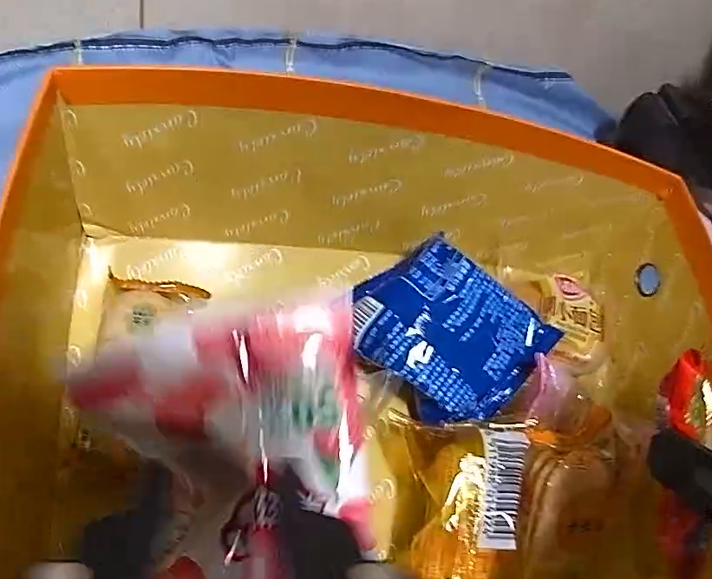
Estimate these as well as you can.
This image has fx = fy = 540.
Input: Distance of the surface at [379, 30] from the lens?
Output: Looks like 14.2 inches.
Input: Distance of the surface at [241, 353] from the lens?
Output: Looks like 4.8 inches.
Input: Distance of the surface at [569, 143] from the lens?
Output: Looks like 9.8 inches.
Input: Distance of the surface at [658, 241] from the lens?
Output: Looks like 11.4 inches.
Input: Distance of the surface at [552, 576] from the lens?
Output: Looks like 8.1 inches.
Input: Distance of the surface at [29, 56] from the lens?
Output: Looks like 11.6 inches.
